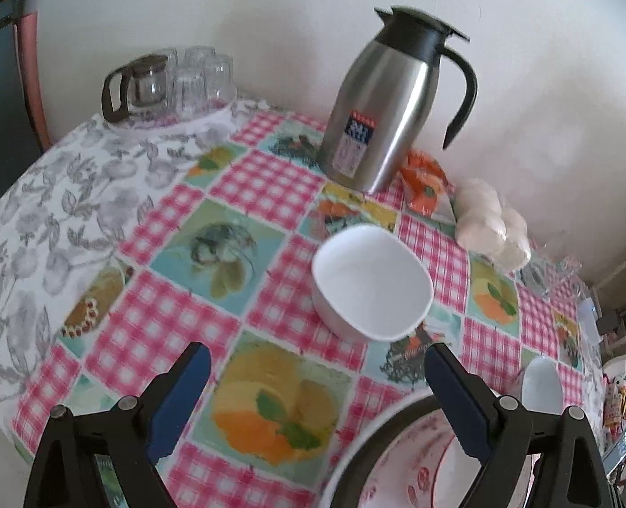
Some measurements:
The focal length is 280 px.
Operator: So how far away from us is the spot at pixel (161, 130) in this picture? I need it in millimetres. Answer in JSON.
Robot: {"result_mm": 378}
Operator: If you measured straight from the spot at pixel (534, 293) to the spot at pixel (463, 300) with a ruler, what would you get? I need it in millimetres. Answer in JSON.
Robot: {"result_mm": 218}
Operator: Ranking the spot at pixel (401, 383) and the spot at pixel (491, 154) by distance from the camera, which comes out farther? Answer in JSON.
Robot: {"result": "spot at pixel (491, 154)"}
Operator: The spot at pixel (534, 293) is how far from the camera? I need it in millimetres. Answer in JSON.
Robot: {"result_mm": 393}
Operator: From the camera, how far is the spot at pixel (270, 146)? I need it in millimetres. Answer in JSON.
Robot: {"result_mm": 419}
Operator: I'd like the distance from the camera to the spot at pixel (463, 300). I need it in millimetres. Answer in JSON.
Robot: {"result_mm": 334}
Operator: what is distance between the spot at pixel (175, 301) and the spot at pixel (401, 383)
I need it in millimetres. Answer in JSON.
Robot: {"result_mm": 243}
